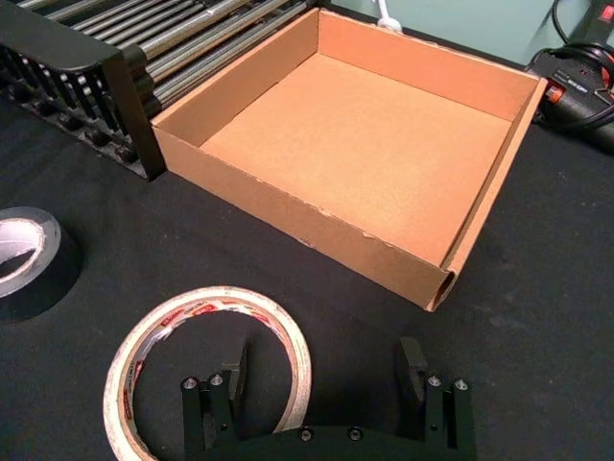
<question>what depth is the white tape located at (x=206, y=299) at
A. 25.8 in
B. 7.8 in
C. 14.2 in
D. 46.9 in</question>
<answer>B</answer>
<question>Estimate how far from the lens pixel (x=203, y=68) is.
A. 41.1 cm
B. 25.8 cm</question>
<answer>B</answer>
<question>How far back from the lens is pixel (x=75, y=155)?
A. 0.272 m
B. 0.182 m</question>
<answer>A</answer>
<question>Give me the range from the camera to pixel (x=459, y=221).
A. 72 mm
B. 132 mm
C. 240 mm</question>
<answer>C</answer>
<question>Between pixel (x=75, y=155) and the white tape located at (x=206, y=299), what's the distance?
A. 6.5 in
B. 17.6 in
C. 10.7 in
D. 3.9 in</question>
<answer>A</answer>
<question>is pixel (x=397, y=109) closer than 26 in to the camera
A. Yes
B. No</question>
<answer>A</answer>
